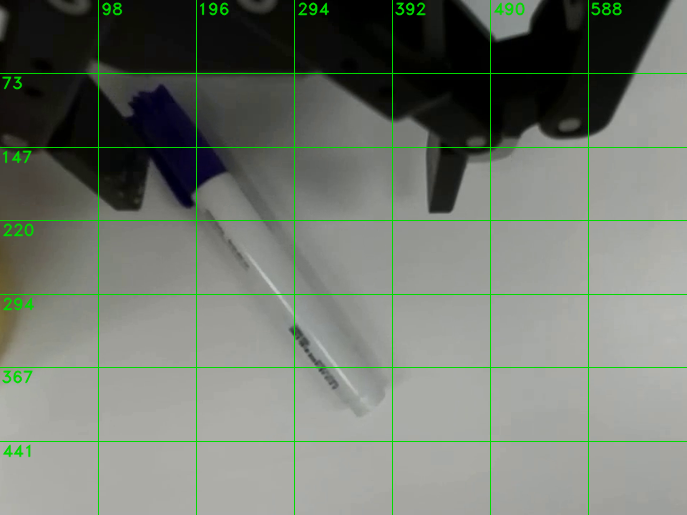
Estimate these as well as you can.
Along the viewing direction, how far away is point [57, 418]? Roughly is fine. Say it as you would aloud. nineteen centimetres
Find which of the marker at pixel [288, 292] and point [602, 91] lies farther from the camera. the marker at pixel [288, 292]
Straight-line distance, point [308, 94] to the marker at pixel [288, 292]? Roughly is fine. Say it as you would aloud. seven centimetres
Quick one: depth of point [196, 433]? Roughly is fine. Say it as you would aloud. nineteen centimetres
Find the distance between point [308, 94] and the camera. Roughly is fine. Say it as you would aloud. twenty centimetres
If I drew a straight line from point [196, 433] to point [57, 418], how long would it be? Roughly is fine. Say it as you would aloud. five centimetres
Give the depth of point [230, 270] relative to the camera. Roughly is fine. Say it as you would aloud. nineteen centimetres
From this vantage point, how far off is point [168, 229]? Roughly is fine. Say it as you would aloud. nineteen centimetres
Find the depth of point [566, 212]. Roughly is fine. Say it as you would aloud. nineteen centimetres
